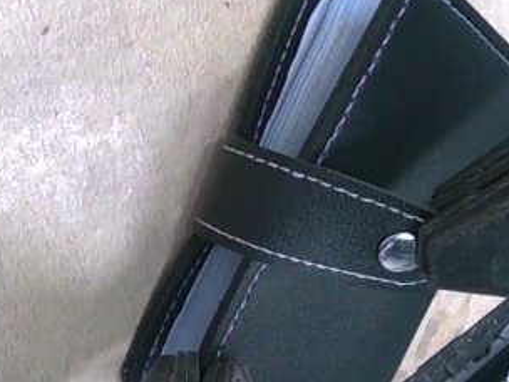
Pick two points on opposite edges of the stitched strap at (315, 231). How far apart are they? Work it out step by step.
Real size ≈ 1.9 cm
Endpoints: (303, 267), (336, 173)
Size in the image = √((336 - 303)² + (267 - 173)²) = 100 px
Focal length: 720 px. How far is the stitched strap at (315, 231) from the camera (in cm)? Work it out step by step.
Depth = focal length · real size / size in the image = 720 · 1.9 / 100 = 13.7 cm
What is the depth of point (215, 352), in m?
0.15
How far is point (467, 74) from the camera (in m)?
0.16
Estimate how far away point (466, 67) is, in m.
0.16
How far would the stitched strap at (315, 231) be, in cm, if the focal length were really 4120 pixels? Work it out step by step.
Depth = focal length · real size / size in the image = 4120 · 1.9 / 100 = 78.3 cm
